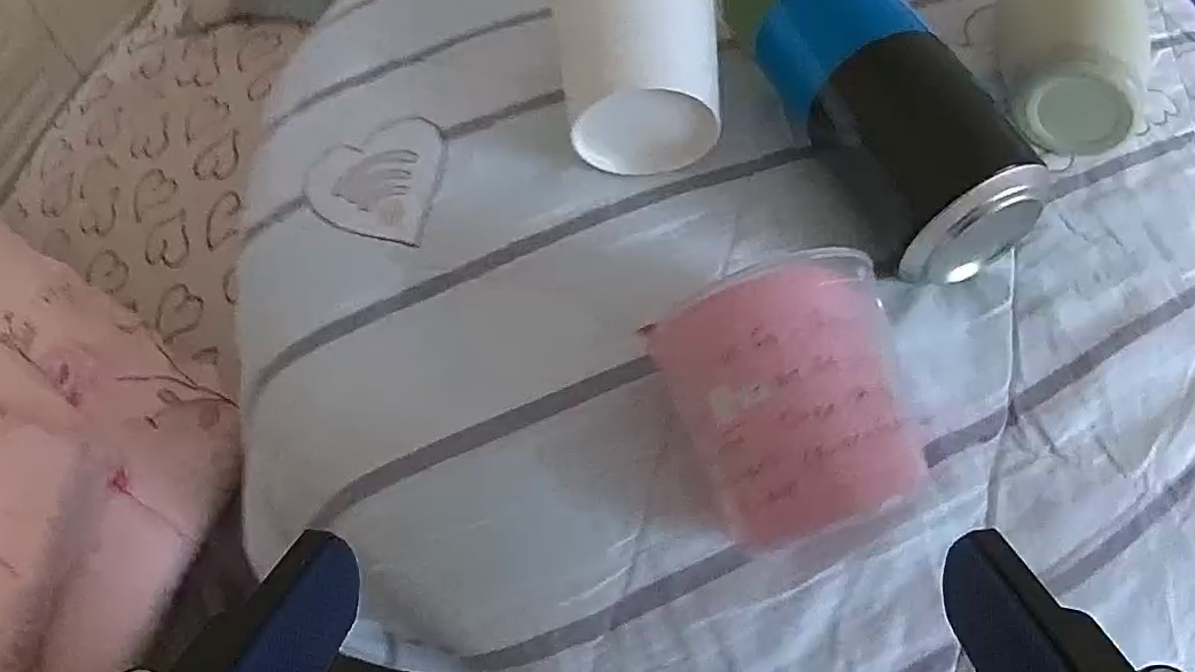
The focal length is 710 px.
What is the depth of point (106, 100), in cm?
97.3
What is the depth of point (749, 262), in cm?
24.8
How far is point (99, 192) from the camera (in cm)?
87.4
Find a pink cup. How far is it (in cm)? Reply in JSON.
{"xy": [795, 399], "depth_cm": 17.1}
